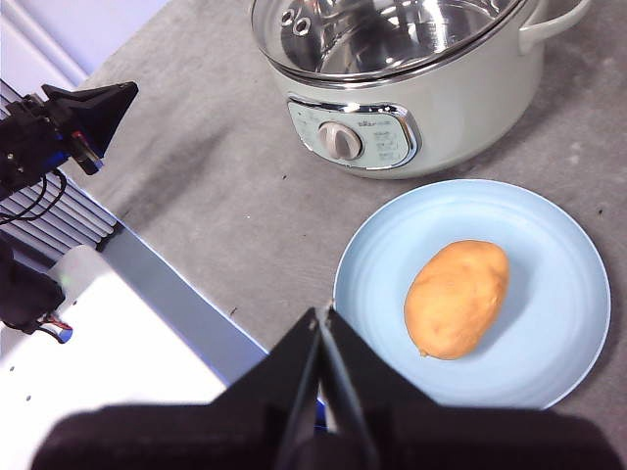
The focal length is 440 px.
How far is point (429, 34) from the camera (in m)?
0.464
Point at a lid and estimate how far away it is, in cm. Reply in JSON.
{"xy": [329, 39], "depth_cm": 44.5}
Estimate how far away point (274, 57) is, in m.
0.382
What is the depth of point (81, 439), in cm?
5.2
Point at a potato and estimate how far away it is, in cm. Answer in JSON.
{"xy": [456, 296], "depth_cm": 30.1}
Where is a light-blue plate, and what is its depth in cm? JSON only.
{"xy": [543, 345], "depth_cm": 32.0}
